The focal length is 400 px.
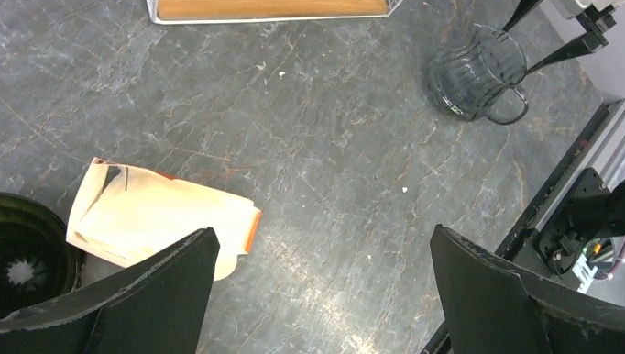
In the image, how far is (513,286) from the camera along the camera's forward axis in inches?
3.37

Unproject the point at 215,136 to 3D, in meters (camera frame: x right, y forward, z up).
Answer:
(-0.100, 0.418, 0.042)

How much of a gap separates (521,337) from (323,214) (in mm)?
366

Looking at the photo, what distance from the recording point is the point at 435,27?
574 millimetres

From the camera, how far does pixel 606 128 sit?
2.208 feet

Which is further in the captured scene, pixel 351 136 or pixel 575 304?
pixel 351 136

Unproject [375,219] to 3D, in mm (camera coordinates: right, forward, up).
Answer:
(75, 465, -51)

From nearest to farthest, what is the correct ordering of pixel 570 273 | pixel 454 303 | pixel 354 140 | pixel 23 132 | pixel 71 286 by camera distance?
1. pixel 454 303
2. pixel 71 286
3. pixel 23 132
4. pixel 354 140
5. pixel 570 273

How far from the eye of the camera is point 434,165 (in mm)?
516

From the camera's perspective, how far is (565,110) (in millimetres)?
645

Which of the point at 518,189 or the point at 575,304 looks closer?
the point at 575,304

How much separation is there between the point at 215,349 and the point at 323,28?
386mm

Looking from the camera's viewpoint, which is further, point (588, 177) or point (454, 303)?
point (588, 177)

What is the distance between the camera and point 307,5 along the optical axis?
48.2cm

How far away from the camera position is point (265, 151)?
43.5cm

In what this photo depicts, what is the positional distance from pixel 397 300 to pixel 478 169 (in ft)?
0.734

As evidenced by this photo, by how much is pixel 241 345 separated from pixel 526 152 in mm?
487

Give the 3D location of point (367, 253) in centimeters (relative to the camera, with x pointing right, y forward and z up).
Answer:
(6.3, 45.1, -8.8)

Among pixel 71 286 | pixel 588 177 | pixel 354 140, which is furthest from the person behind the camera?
pixel 588 177

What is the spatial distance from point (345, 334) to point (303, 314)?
0.054m

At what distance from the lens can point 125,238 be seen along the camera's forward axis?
0.877 feet

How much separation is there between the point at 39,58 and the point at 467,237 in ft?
1.677

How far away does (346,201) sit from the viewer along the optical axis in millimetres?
457
